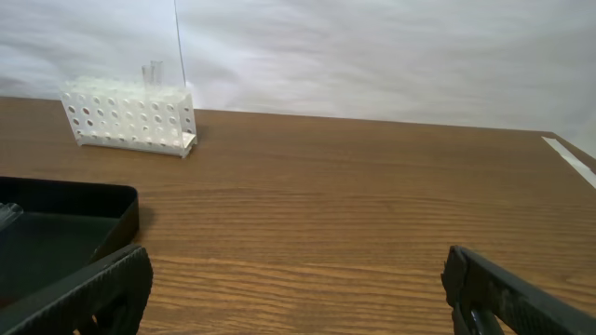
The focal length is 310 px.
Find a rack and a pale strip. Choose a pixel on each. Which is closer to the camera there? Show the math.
Rack: at (130, 117), depth ≈ 44.1 cm
Pale strip: at (569, 159), depth ≈ 55.5 cm
Depths: 44.1 < 55.5
Answer: rack
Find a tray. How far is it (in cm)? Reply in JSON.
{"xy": [69, 197], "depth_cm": 33.3}
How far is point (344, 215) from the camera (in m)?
0.382
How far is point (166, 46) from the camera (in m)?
0.566
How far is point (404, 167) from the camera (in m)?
0.490
